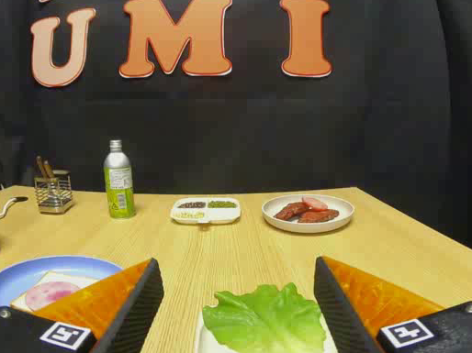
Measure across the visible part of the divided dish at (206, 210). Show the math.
Physical size: about 16.3 cm
Edges: (171, 210), (241, 210)
Size in pixels = 241 - 171 = 70 px
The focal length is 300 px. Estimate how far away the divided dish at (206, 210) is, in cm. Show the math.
Depth = focal length * physical size / size in pixels = 300 * 16.3 / 70 = 69.9 cm
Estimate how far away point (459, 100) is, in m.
0.778
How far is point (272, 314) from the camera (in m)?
0.245
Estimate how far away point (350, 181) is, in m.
0.938
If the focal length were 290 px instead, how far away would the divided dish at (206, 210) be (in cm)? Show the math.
Depth = focal length * physical size / size in pixels = 290 * 16.3 / 70 = 67.5 cm
